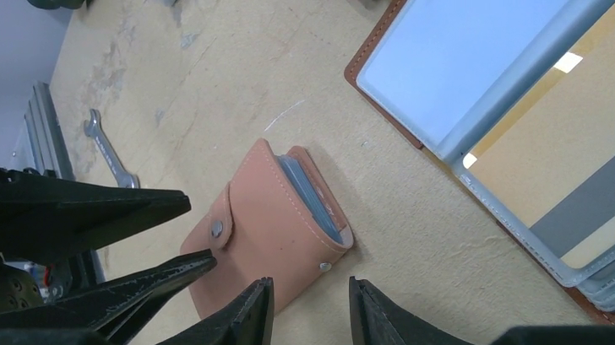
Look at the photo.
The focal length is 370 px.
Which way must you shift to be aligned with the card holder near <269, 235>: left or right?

left

